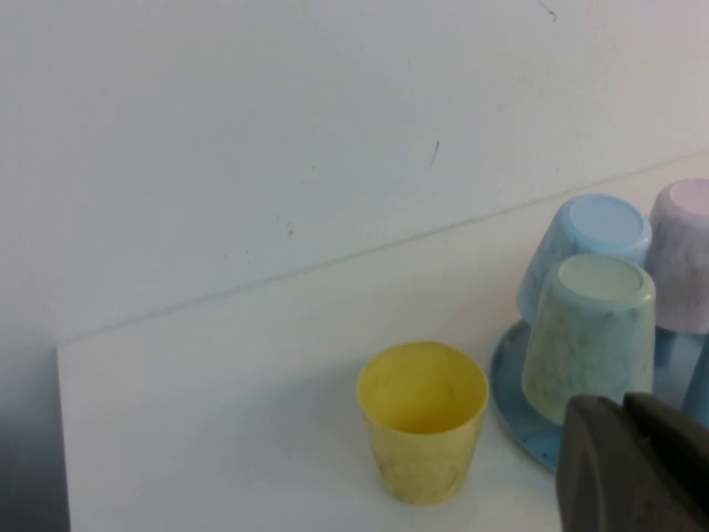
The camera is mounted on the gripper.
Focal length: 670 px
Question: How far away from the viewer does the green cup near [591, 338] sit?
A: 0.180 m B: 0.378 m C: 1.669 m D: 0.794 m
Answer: B

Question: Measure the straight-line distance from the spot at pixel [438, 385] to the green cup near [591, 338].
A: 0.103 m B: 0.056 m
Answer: A

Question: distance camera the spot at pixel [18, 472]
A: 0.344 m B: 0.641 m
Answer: B

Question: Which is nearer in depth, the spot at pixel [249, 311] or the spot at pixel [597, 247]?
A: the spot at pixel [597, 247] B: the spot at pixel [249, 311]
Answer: A

